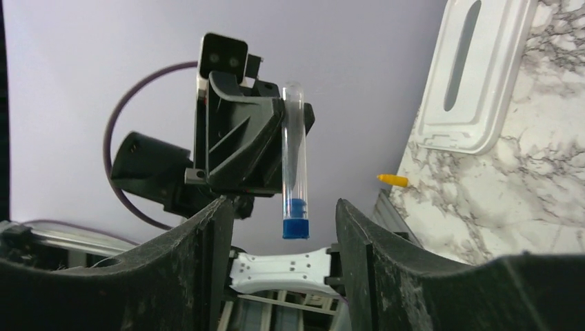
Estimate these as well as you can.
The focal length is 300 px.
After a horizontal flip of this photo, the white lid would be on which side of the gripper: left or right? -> left
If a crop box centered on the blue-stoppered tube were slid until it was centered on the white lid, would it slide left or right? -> right
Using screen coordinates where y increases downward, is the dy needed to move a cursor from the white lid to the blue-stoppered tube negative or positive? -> positive
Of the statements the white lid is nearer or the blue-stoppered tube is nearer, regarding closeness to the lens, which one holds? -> the blue-stoppered tube is nearer
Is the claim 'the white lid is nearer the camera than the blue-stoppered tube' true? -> no
